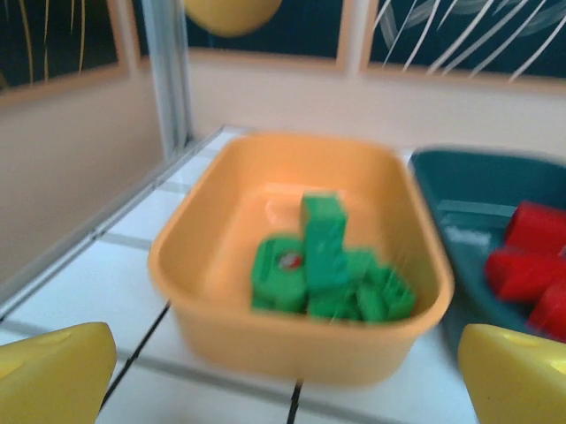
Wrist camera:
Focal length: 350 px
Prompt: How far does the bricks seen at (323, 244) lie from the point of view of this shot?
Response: 9.4 inches.

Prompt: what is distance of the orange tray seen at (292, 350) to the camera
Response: 6.8 inches.

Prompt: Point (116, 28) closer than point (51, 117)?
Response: No.

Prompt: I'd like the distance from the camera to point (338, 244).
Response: 9.4 inches.

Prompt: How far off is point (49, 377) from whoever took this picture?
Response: 2.8 inches.

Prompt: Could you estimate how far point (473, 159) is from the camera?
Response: 13.5 inches.

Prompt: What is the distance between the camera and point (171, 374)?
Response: 7.9 inches.

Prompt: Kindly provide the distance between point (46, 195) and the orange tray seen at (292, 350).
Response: 11.9 inches.

